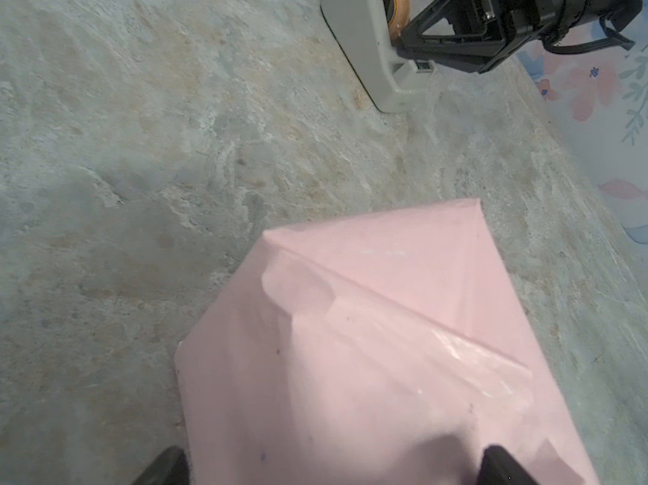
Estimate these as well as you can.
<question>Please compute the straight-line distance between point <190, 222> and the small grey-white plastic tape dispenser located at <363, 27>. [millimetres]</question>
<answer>227 millimetres</answer>
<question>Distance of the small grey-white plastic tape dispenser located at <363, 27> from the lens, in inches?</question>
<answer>13.5 inches</answer>
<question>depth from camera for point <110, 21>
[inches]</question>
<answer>9.9 inches</answer>
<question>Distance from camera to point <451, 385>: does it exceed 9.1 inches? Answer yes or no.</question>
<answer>no</answer>
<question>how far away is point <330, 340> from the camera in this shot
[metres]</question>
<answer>0.092 metres</answer>
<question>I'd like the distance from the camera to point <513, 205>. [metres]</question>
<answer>0.418 metres</answer>
